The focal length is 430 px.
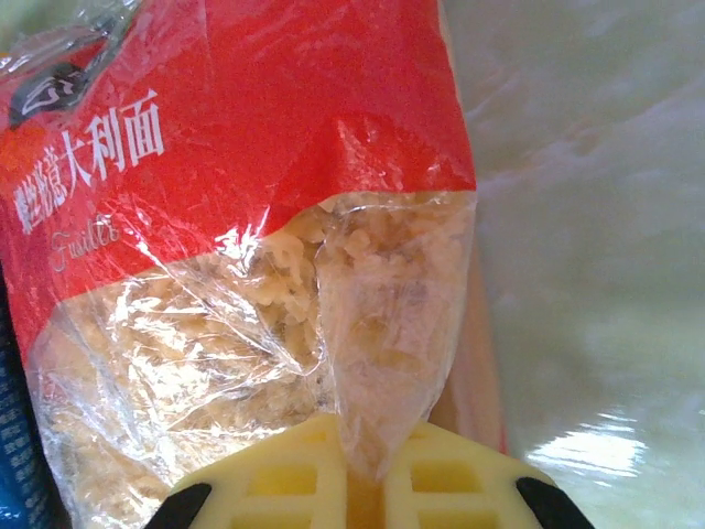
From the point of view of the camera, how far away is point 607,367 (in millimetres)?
128

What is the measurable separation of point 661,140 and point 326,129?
0.090 meters

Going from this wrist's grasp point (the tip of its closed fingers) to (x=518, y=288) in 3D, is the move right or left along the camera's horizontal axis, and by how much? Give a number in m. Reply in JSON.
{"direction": "right", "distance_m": 0.050}

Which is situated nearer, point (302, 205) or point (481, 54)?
point (302, 205)

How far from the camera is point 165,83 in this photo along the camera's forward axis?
0.111m

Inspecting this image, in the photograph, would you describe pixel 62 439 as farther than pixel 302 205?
Yes

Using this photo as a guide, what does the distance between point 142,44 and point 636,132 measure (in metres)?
0.137

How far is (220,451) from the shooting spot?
12.2 cm

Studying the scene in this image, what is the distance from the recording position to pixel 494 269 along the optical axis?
14.0 cm

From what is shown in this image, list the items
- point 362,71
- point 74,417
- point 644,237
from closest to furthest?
point 362,71 → point 644,237 → point 74,417

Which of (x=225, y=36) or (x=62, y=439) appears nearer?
(x=225, y=36)

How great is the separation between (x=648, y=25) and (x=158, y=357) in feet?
0.529

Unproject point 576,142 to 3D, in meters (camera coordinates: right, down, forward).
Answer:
(0.064, -0.035, 0.123)

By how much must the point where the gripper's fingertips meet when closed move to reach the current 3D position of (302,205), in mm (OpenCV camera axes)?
(-14, -50, 7)

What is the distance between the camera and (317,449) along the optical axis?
7.4cm

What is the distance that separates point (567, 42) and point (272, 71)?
8.4cm

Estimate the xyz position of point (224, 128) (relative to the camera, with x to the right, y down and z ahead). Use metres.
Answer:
(-0.033, -0.034, 0.106)

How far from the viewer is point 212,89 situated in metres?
0.107

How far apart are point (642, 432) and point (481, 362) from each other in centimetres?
5.0

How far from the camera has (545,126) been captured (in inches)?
4.98

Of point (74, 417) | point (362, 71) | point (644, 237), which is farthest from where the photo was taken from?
point (74, 417)

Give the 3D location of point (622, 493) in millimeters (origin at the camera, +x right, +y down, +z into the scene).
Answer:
(83, 71, 131)

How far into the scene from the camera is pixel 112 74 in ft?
0.387

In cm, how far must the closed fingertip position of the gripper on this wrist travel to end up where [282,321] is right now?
3.4

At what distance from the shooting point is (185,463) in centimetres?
12.6

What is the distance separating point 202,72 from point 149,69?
1.7 centimetres

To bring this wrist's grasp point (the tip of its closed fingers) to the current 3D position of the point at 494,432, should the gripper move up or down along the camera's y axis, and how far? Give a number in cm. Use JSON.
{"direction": "down", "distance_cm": 2.2}
